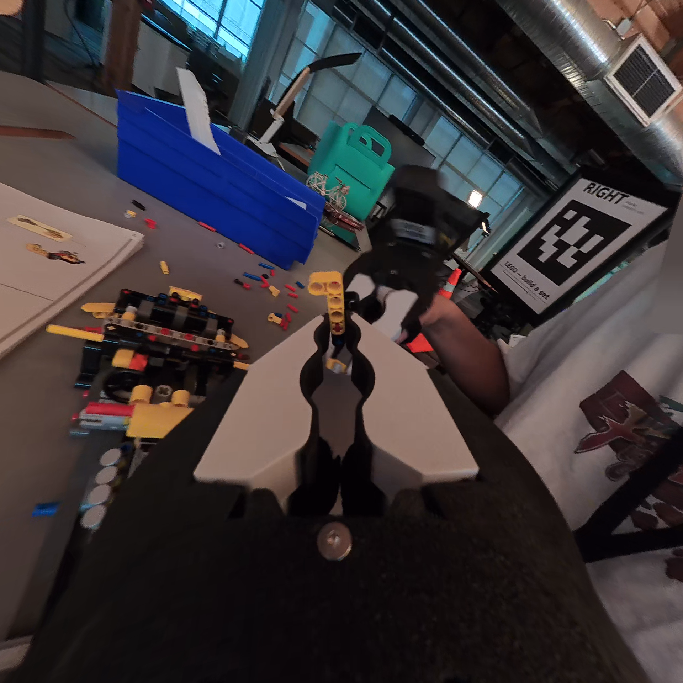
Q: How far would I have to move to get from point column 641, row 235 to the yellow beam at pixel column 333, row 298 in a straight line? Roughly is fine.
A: 28 in
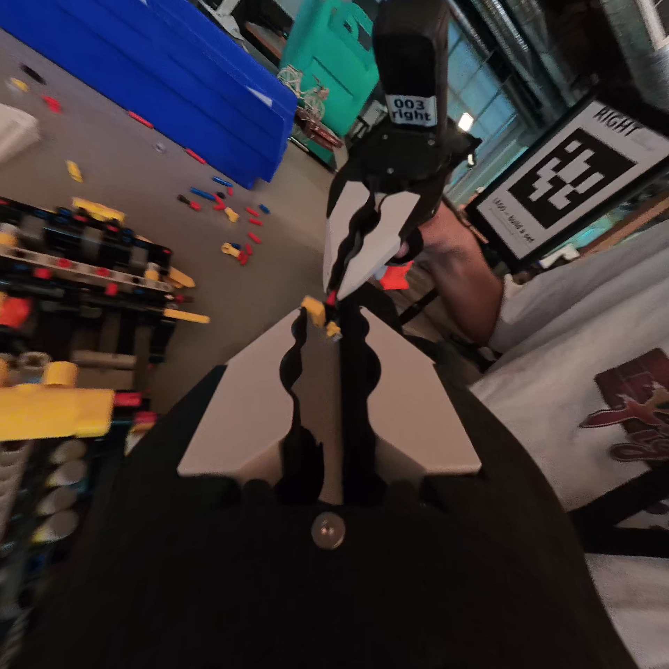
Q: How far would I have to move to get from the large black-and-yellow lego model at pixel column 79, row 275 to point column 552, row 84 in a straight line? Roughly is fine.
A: 269 in
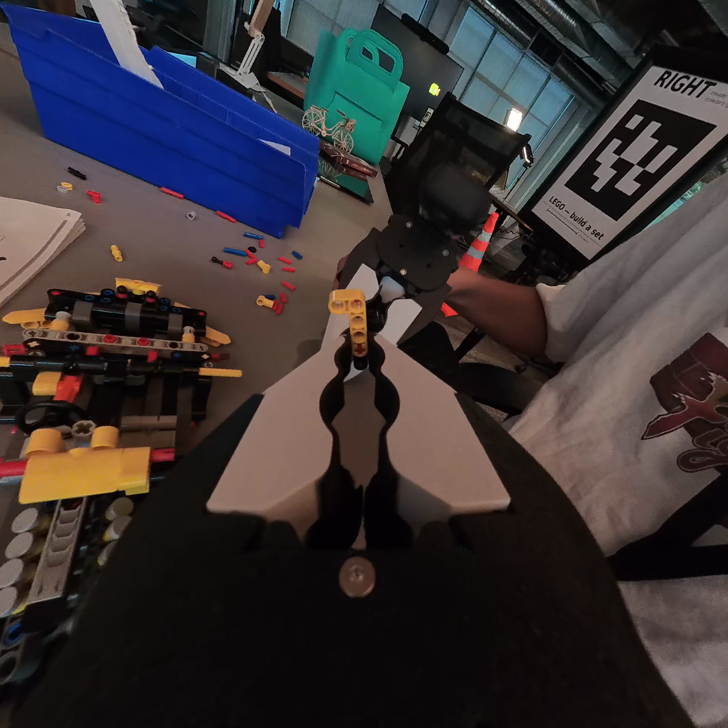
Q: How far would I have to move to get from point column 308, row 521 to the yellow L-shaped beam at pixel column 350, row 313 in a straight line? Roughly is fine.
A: 3 in
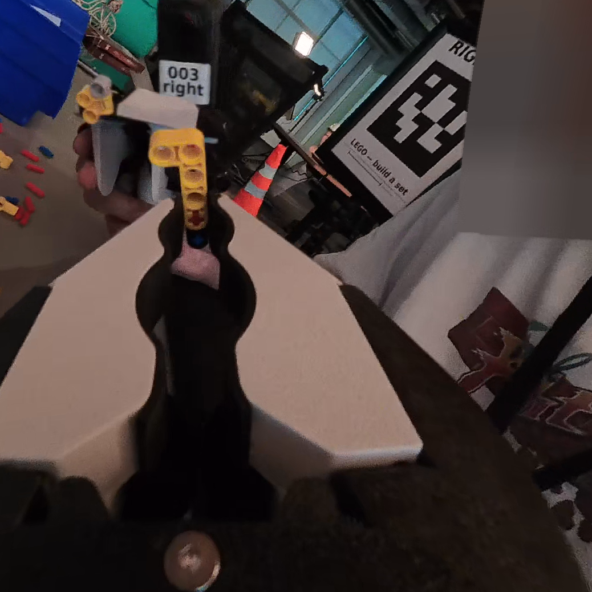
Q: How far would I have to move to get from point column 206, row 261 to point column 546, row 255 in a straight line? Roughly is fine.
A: 10 in
